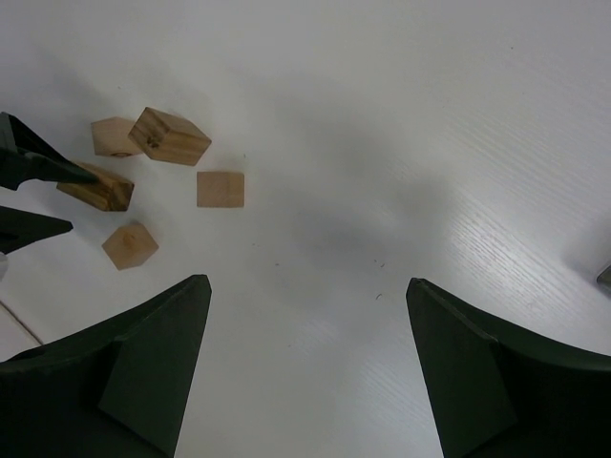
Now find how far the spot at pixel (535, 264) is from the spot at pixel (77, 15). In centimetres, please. Roughly 47.0 centimetres.
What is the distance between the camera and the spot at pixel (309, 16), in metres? Roughly 0.305 metres.
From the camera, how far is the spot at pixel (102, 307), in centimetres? Roughly 38.7 centimetres.
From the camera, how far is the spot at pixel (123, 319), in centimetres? Roughly 9.9 centimetres.
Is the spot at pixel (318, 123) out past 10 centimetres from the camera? Yes.
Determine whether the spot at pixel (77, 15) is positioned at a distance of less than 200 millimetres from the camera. No.
